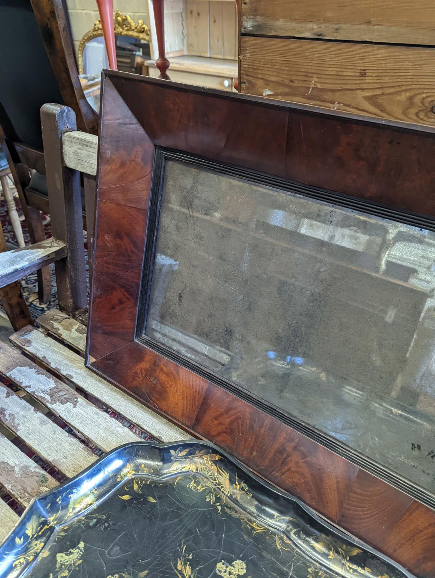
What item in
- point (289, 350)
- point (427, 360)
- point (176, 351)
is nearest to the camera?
point (427, 360)

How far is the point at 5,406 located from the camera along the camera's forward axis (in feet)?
2.92

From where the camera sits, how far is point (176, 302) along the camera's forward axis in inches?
30.8

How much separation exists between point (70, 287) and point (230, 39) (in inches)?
75.2

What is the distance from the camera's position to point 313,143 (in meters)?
0.56

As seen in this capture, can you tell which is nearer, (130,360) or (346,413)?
(346,413)

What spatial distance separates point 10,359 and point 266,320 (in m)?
0.65

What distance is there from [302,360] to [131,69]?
253cm

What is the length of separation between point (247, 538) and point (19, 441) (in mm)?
974

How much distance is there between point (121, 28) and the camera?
2596mm

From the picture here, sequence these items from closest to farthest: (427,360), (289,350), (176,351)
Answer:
(427,360) → (289,350) → (176,351)

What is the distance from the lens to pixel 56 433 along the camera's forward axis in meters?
0.84

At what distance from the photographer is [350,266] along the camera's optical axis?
23.4 inches

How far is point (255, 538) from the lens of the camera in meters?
0.63

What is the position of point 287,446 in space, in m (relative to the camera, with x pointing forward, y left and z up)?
(0.66, -0.11, -0.24)

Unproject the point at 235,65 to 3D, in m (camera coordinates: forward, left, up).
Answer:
(2.25, -0.09, 1.15)

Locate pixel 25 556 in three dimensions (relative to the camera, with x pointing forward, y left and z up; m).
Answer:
(0.61, 0.27, -0.37)

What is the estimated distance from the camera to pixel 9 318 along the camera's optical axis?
3.88ft

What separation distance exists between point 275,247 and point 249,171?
12 cm

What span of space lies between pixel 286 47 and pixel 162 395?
0.63 m

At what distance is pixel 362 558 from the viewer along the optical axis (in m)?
0.59

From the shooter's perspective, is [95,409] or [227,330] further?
[95,409]
